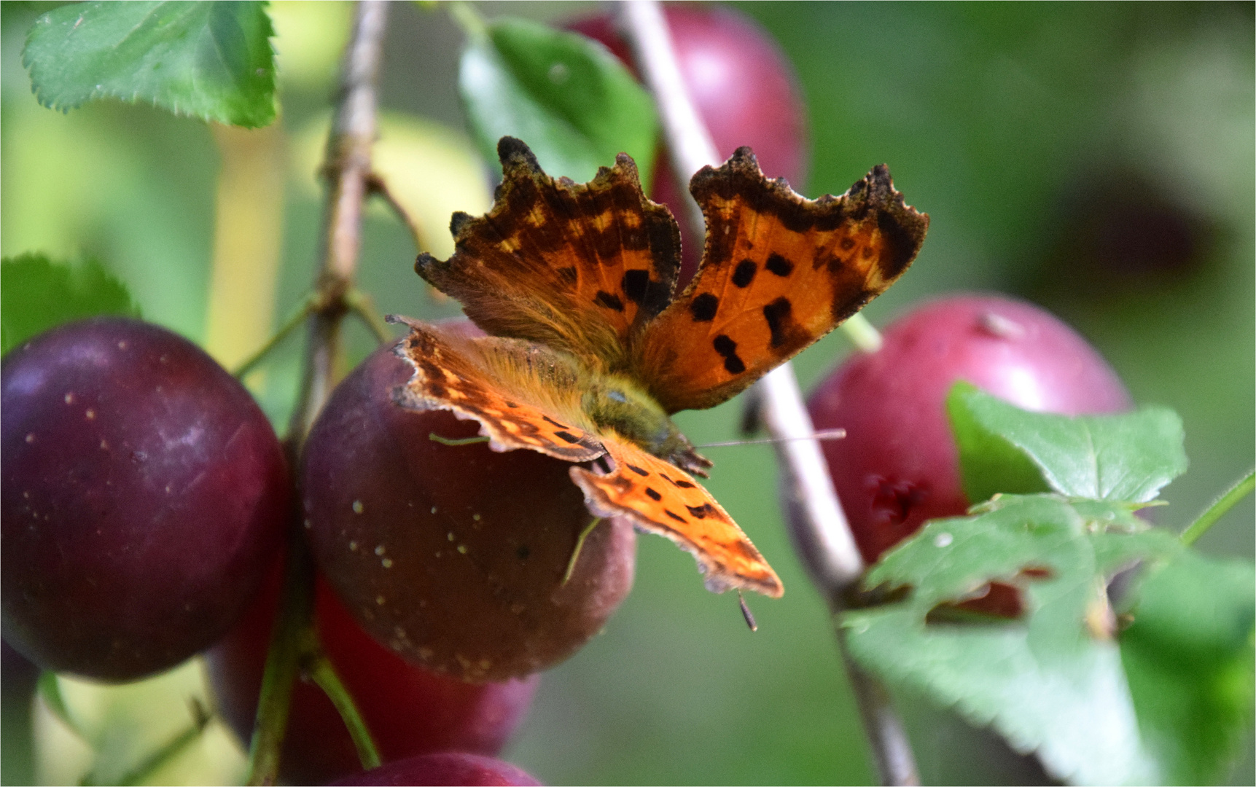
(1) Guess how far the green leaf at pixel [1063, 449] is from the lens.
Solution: Estimated at 0.153 m.
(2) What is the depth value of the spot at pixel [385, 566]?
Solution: Depth: 0.148 m.
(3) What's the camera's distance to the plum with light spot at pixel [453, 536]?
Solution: It's roughly 0.146 m from the lens.
